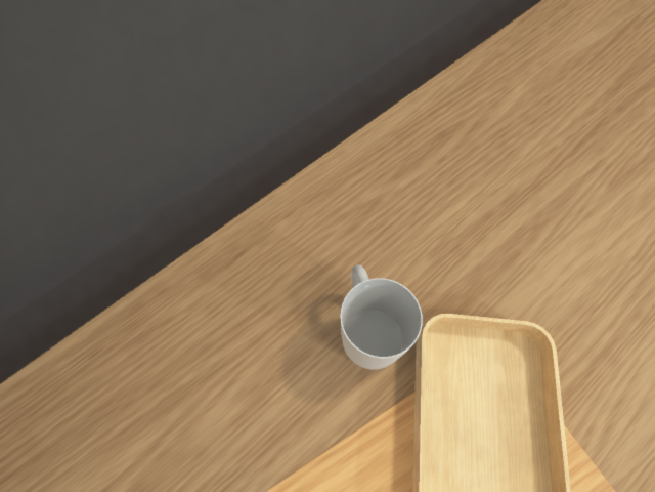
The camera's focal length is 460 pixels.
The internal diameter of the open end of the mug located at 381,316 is 69 millimetres.
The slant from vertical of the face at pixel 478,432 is 90 degrees.
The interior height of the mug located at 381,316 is 81 millimetres.
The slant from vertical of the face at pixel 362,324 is 90 degrees.
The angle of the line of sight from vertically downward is 24 degrees.
